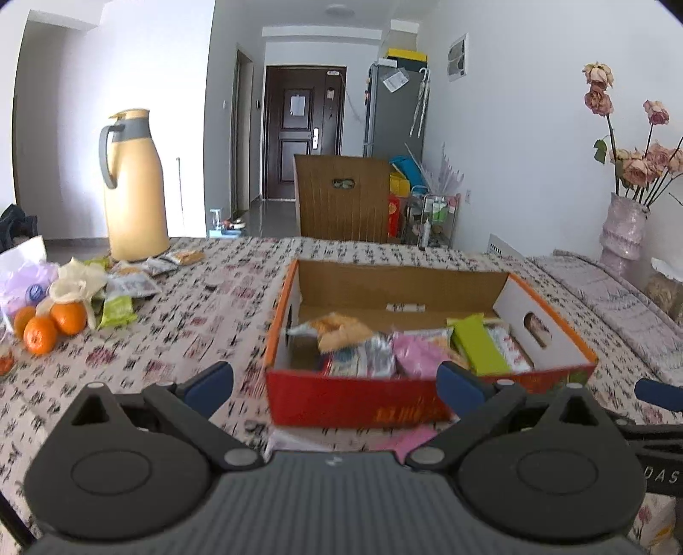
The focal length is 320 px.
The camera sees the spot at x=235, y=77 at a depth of 2.89 m.
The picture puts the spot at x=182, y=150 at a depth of 2.38 m.
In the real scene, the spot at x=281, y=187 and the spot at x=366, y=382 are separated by 4.73 m, point to point.
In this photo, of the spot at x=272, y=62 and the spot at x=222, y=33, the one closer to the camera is the spot at x=222, y=33.
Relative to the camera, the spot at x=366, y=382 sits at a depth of 0.23 m.
